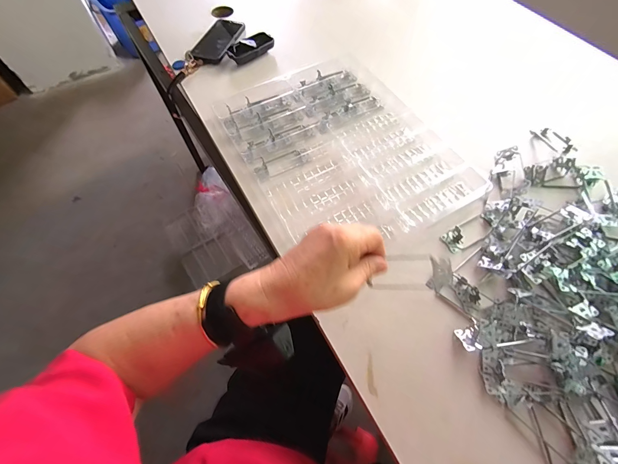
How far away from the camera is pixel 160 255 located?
1347mm

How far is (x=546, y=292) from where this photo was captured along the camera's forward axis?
41.2cm

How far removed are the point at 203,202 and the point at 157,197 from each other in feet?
0.958

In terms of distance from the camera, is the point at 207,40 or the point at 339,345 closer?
the point at 339,345

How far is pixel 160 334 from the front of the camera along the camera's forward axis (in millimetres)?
276

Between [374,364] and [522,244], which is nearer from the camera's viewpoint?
[374,364]

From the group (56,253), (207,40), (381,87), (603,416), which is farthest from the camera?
(56,253)

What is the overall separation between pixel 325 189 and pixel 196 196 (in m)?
0.978

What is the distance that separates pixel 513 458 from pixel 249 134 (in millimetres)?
604

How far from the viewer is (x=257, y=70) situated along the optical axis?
0.661 m

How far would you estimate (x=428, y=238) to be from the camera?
46.9 centimetres

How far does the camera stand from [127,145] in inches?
59.82

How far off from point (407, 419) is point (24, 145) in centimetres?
204.7

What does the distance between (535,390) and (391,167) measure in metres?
0.377

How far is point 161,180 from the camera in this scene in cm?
144.3

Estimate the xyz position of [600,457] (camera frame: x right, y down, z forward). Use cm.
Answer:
(30.5, 23.6, 30.4)

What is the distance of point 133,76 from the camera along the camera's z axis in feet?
5.725

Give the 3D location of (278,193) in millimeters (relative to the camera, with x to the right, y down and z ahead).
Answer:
(-54, -67, 503)

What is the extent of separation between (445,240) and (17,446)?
50.3cm

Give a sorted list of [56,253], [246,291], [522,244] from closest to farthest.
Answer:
[246,291], [522,244], [56,253]

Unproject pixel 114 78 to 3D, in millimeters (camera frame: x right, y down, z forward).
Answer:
(-1167, -922, 1741)

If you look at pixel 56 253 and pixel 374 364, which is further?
pixel 56 253

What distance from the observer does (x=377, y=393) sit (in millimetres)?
364
